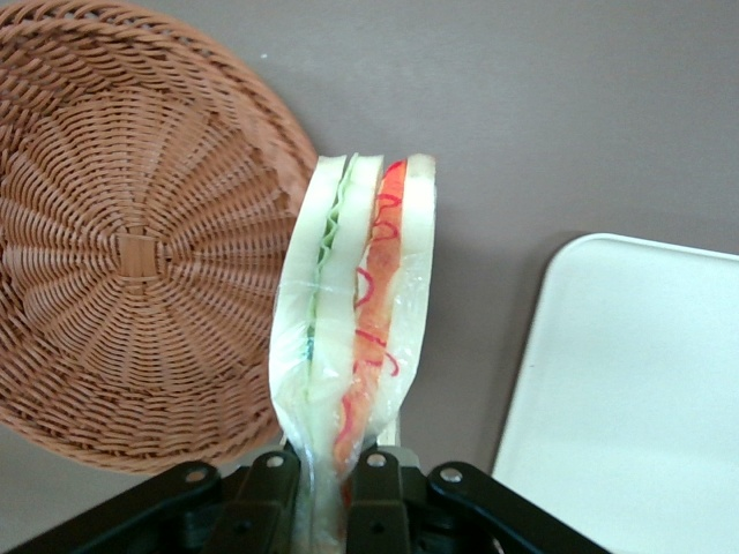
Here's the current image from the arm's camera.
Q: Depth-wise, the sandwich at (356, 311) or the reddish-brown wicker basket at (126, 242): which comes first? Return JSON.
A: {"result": "sandwich"}
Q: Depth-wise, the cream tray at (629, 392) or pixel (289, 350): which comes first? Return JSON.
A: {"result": "pixel (289, 350)"}
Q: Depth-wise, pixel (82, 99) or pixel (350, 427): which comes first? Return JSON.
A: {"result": "pixel (350, 427)"}
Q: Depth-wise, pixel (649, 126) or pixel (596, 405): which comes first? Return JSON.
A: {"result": "pixel (649, 126)"}
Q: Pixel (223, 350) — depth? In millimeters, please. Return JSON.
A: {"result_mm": 326}
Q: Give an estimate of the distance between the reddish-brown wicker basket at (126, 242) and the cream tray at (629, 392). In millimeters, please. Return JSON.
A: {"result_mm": 376}
